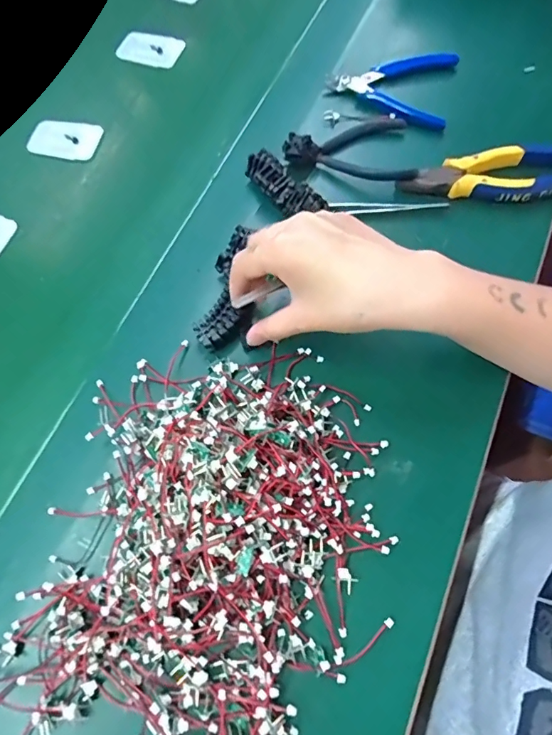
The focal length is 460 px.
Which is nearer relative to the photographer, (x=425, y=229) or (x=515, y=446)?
(x=425, y=229)

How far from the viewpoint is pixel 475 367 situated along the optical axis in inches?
13.33

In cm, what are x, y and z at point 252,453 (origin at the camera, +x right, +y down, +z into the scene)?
(-1.4, 5.2, 27.6)

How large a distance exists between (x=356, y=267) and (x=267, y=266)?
0.182ft

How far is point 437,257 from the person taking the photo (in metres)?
0.287

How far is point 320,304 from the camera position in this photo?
286 millimetres

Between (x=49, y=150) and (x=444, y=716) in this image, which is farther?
(x=49, y=150)

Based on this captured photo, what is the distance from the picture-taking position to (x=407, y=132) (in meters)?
0.439

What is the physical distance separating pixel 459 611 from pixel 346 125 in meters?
0.458

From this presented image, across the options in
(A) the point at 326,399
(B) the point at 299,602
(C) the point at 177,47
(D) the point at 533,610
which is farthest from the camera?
(C) the point at 177,47

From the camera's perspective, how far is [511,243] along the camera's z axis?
42.2cm

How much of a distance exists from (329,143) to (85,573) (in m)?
0.415

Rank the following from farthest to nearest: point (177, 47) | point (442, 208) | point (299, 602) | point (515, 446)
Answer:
point (515, 446), point (177, 47), point (442, 208), point (299, 602)

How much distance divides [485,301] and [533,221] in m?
0.194

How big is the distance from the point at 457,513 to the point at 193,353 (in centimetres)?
23.0

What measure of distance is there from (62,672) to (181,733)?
0.083 meters

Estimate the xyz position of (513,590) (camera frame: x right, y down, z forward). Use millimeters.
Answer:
(161, 152, 310)

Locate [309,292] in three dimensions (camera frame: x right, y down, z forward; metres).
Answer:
(0.021, -0.047, 0.286)

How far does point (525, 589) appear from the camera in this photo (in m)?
0.288

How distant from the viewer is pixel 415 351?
1.148ft

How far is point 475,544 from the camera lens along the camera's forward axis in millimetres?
419

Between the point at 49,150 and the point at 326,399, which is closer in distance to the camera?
the point at 326,399

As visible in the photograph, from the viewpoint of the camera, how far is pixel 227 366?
13.76 inches
